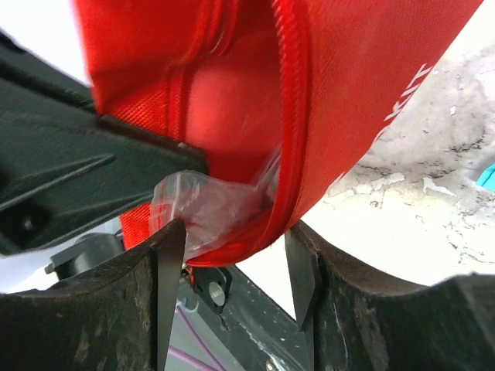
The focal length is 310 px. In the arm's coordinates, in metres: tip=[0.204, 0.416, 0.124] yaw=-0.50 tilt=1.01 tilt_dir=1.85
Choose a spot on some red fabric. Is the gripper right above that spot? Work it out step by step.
Red fabric: pixel (234, 79)
Going straight down, the gripper lands at: (235, 224)
Gap right in the picture ≈ 0.020 m
Gap up in the picture ≈ 0.065 m
Picture right, in the arm's axes = (cos(yaw), sin(yaw)) = (cos(-0.50), sin(-0.50)) = (0.878, -0.479)
Picture up, in the arm's axes = (-sin(yaw), cos(yaw)) = (0.479, 0.878)
Move = gap right × picture right + gap up × picture up = 0.020 × (0.878, -0.479) + 0.065 × (0.479, 0.878) = (0.049, 0.047) m
New position = tip + move = (0.204, 0.416) + (0.049, 0.047) = (0.253, 0.463) m
Length of the move = √(0.049² + 0.047²) = 0.068 m
Lined up (within 0.02 m)? 0.068 ≥ 0.02, so no
